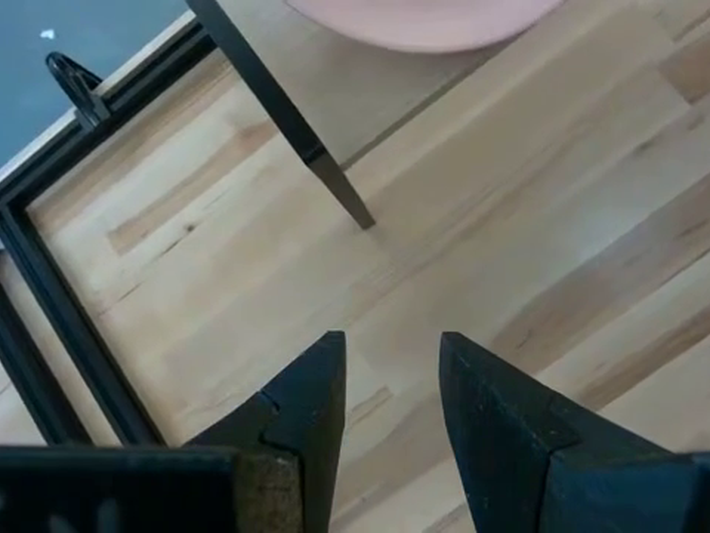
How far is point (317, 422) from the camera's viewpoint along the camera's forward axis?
0.065 m

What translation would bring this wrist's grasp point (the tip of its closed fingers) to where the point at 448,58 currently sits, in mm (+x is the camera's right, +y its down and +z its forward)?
(33, -116, 112)

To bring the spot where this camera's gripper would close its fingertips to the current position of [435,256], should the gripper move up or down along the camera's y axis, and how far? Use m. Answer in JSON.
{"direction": "up", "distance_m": 0.027}

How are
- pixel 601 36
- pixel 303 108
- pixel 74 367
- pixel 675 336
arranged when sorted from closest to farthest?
pixel 303 108 < pixel 675 336 < pixel 601 36 < pixel 74 367

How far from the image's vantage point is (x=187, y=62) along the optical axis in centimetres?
40.1

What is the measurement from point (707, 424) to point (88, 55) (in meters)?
1.678

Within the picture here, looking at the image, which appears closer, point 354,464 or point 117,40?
point 354,464

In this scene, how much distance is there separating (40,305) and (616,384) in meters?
0.447

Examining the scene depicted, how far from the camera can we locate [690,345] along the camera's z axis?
0.328m

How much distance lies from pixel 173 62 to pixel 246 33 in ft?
0.619

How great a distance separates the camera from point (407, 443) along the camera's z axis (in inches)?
13.92

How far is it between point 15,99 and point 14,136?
11.6 cm

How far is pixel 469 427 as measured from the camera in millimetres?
86

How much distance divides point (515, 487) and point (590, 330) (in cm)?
30.7

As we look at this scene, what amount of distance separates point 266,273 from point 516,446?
32.8 centimetres

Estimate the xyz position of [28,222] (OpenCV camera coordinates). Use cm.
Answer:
(-28.5, -3.8, 41.5)

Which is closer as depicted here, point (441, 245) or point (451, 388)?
point (451, 388)

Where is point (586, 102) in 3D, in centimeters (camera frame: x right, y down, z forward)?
(17.1, -12.1, 35.2)

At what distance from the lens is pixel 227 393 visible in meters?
0.379

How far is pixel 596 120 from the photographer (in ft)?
1.148

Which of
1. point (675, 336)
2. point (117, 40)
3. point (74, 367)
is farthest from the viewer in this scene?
point (117, 40)

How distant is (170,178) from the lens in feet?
1.317

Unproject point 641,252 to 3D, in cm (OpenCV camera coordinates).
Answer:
(20.3, -1.0, 33.8)

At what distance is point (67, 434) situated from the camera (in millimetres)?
380

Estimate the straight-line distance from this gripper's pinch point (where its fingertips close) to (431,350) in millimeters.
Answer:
255

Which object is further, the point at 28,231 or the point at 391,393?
the point at 28,231

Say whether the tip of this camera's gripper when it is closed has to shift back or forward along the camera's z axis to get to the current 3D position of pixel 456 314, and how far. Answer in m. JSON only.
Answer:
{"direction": "forward", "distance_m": 0.246}
